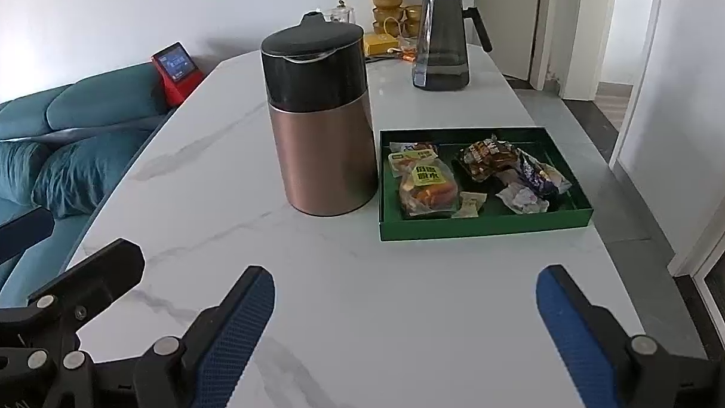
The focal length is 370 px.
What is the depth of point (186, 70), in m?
1.114
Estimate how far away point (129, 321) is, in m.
0.346
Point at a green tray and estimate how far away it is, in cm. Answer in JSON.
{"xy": [570, 211], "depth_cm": 46.8}
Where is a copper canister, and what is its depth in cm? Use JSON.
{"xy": [315, 71], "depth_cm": 39.0}
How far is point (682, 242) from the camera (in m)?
1.253
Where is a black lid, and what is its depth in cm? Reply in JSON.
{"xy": [315, 36], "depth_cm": 40.8}
